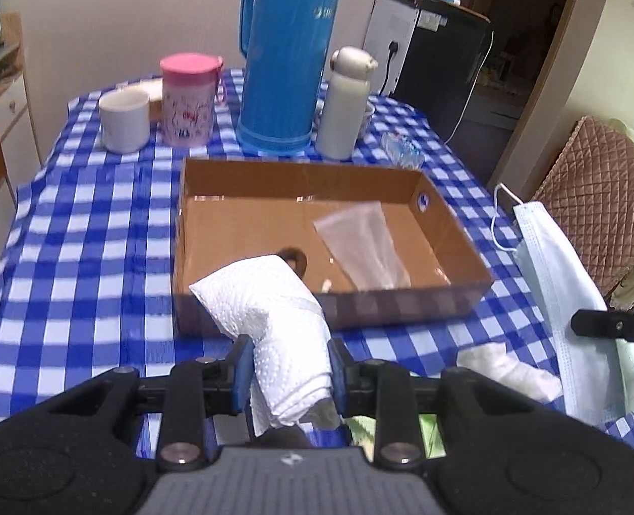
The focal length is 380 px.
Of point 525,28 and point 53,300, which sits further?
point 525,28

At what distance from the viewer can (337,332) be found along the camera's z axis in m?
0.385

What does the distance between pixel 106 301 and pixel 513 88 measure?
3.988 meters

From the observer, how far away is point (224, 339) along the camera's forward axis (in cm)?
35.2

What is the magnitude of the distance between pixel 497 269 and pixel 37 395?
59.9cm

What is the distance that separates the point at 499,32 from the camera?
2.890 metres

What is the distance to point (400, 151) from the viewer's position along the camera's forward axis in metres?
0.653

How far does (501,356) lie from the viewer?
1.245 ft

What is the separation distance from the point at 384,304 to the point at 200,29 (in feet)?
3.732

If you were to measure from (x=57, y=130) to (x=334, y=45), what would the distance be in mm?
1084

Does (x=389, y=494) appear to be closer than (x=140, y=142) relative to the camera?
Yes

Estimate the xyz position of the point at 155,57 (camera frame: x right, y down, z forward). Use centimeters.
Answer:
(-53.8, -68.1, 105.9)

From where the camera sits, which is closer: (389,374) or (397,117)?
(389,374)

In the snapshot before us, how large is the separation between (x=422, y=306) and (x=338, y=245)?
13.2 cm

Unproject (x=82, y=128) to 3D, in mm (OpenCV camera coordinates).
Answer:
(-423, -236, 560)

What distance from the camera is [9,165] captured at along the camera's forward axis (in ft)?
2.906

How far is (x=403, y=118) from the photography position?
848mm

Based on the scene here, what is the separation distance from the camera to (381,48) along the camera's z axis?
1099 millimetres

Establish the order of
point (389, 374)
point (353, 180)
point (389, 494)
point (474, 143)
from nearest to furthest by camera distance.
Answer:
point (389, 494)
point (389, 374)
point (353, 180)
point (474, 143)

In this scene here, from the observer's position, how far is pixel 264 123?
0.572 m

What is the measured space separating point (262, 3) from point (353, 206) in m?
0.329

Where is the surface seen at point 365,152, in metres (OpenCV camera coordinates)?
(0.091, -0.195, 0.678)

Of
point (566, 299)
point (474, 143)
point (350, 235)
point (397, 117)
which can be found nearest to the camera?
point (566, 299)
